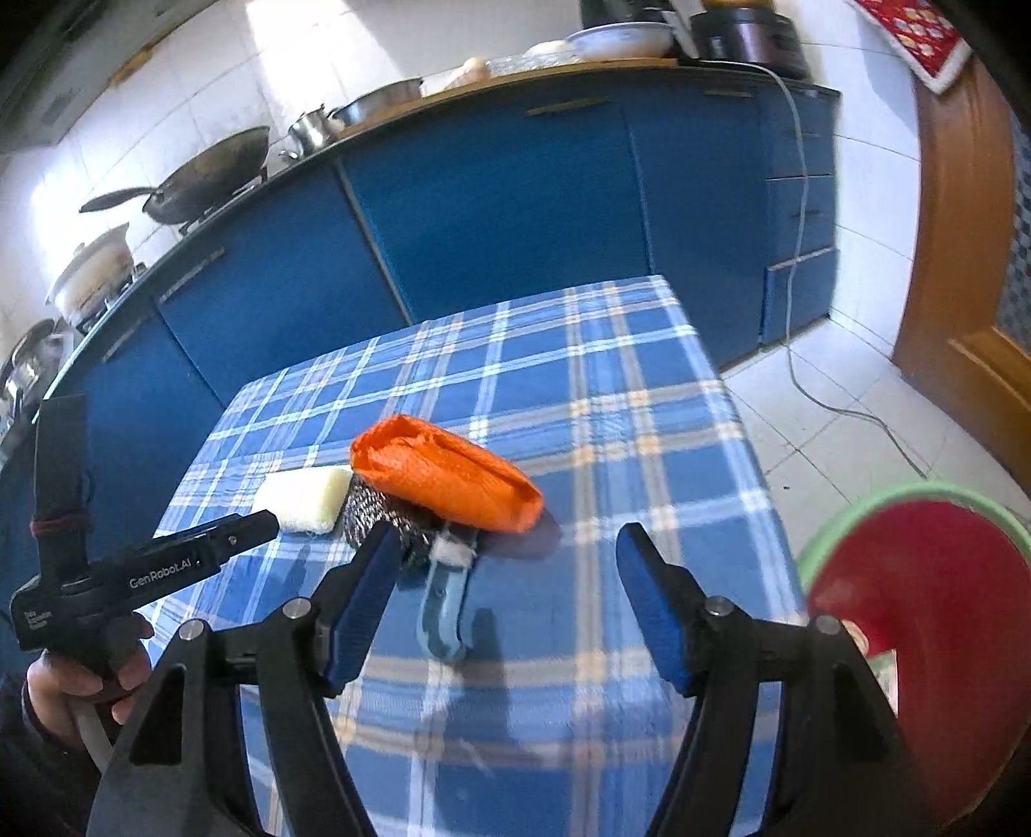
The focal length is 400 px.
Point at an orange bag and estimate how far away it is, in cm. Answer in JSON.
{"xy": [406, 457], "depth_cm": 16.0}
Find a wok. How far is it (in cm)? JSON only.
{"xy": [234, 161], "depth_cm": 48.4}
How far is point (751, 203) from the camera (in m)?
0.663
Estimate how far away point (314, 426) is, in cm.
33.2
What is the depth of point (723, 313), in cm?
83.4
